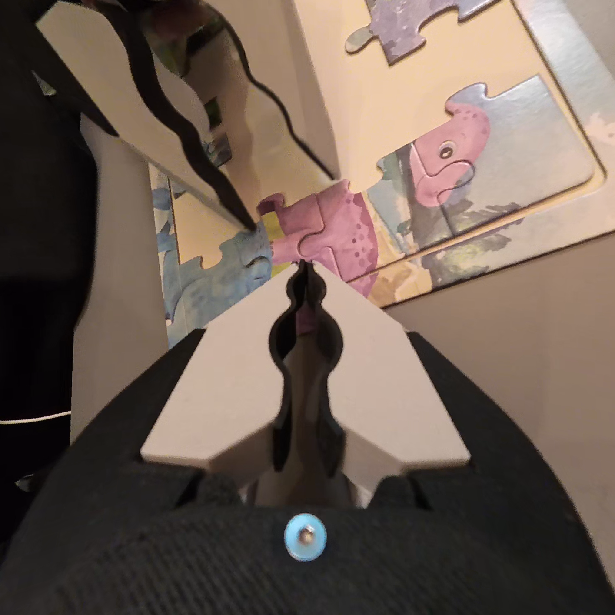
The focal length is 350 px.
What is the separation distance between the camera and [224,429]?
0.229 ft

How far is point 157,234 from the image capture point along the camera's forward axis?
0.702 ft

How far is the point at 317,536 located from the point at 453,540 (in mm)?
19

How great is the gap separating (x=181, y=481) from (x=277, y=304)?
2.13 inches

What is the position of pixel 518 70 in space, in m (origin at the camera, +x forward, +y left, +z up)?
(0.128, -0.079, 0.089)

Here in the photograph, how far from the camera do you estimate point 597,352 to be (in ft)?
0.354

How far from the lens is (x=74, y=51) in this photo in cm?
12.0

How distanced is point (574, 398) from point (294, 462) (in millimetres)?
105

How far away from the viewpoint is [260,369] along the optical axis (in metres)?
0.083

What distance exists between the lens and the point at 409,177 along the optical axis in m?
0.142

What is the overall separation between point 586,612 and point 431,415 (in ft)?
0.108

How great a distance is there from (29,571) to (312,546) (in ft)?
0.132

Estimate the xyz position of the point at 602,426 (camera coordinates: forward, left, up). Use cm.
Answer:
(10.5, -8.7, -3.5)

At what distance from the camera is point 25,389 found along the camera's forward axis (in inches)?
9.18

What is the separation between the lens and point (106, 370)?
220mm

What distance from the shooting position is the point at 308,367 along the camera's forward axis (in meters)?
0.154

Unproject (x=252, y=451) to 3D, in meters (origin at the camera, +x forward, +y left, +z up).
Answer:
(0.070, 0.011, -0.028)
